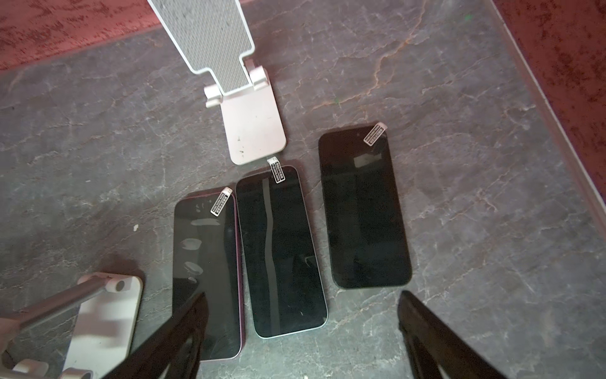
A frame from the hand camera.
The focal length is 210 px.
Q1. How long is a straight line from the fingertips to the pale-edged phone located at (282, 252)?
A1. Around 11.6 centimetres, I'd say.

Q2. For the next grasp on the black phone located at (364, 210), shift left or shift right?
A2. The answer is right.

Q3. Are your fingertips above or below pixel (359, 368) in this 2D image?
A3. In the 2D image, the fingertips are above pixel (359, 368).

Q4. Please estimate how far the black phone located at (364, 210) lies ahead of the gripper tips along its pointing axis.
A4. 11.6 centimetres from the fingertips.

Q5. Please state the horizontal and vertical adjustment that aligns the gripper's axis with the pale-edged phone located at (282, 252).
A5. Go 1.8 centimetres to the left and 6.0 centimetres down.

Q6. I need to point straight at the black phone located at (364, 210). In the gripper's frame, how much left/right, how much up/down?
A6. To center the black phone located at (364, 210) on the tool axis, the gripper moves 6.2 centimetres to the right and 2.6 centimetres down.

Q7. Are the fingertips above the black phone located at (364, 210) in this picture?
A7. No.

